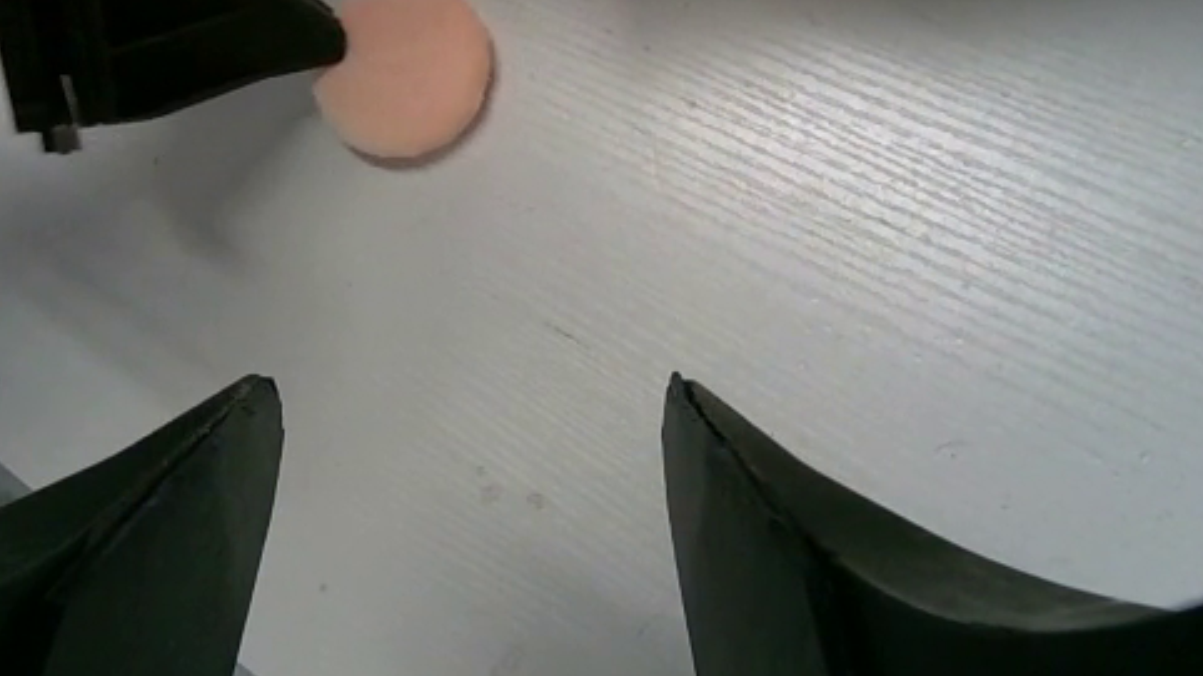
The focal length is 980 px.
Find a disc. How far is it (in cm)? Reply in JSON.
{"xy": [415, 71], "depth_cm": 31.8}
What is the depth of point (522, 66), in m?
0.32
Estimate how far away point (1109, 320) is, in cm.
25.8
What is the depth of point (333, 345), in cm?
33.4
